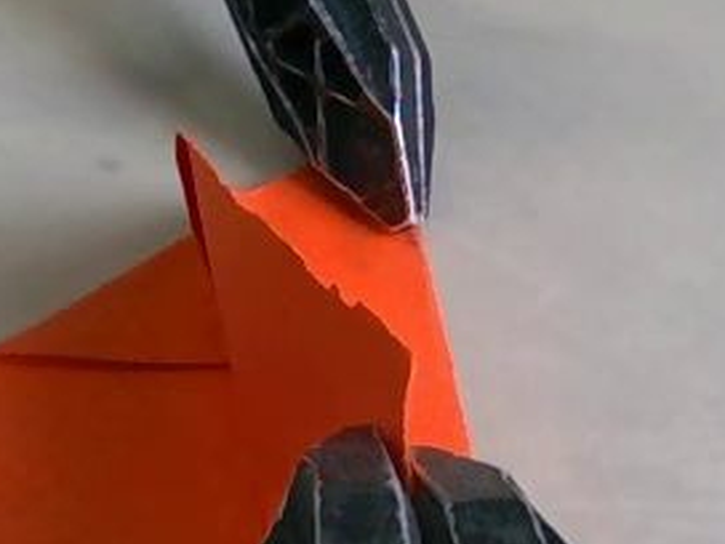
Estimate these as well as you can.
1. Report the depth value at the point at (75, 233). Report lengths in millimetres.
Roughly 163 millimetres from the viewpoint.
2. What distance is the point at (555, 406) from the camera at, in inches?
6.5 inches.
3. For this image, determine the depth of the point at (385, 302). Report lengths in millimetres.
About 171 millimetres from the camera.
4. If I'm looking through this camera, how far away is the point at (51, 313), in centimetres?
I'd say 15.1 centimetres.
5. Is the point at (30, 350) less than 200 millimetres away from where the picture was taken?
yep
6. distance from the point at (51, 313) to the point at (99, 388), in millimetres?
I get 17 millimetres.
